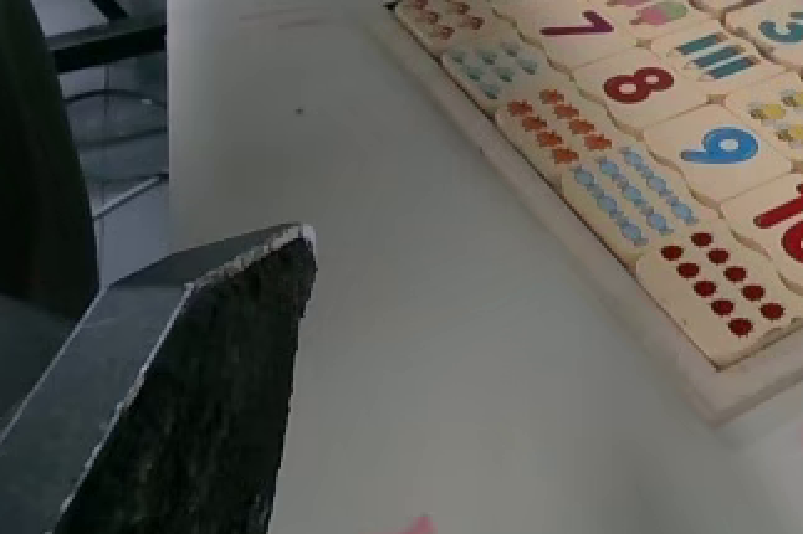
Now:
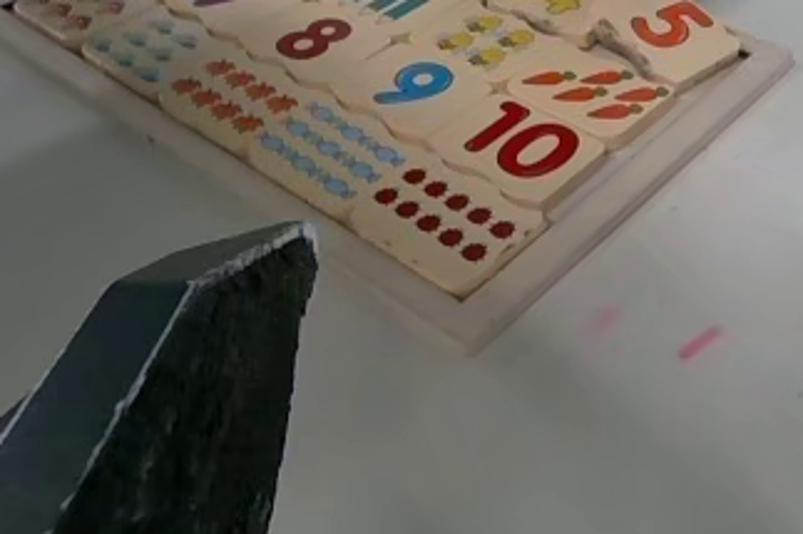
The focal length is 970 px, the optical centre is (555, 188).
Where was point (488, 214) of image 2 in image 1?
[761, 293]
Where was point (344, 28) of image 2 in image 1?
[667, 79]
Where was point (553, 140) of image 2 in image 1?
out of view
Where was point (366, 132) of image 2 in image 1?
[668, 186]
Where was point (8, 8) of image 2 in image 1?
[390, 8]
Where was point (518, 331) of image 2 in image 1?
[762, 413]
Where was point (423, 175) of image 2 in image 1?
[710, 239]
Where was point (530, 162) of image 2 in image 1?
out of view
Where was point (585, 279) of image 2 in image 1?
out of view
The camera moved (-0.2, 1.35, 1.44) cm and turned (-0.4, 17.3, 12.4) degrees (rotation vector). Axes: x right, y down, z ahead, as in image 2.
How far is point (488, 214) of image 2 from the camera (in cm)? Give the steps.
Match in image 1: (761, 293)
Lens distortion: small
Without the rotation = (761, 293) rotated by (0.4, -17.3, -12.4) degrees = (484, 270)
Parallax in y = 270 - 214 = 56 px
Pixels from centre = 270 - 188 = 82 px
Depth = (focal length * move down - pixels from centre * move ahead) / parallax = (970 * 1.35 - 82 * 1.44) / 56 = (1309.5 - 118.08) / 56 = 1191.42 / 56 = 21.3 cm
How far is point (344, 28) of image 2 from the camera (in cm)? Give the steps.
Match in image 1: (667, 79)
Lens distortion: small
Without the rotation = (667, 79) rotated by (0.4, -17.3, -12.4) degrees = (346, 81)
Parallax in y = 81 - 28 = 53 px
Pixels from centre = 81 - 188 = -107 px
Depth = (focal length * move down - pixels from centre * move ahead) / parallax = (970 * 1.35 - (-107) * 1.44) / 53 = (1309.5 - (-154.08)) / 53 = 1463.58 / 53 = 27.6 cm
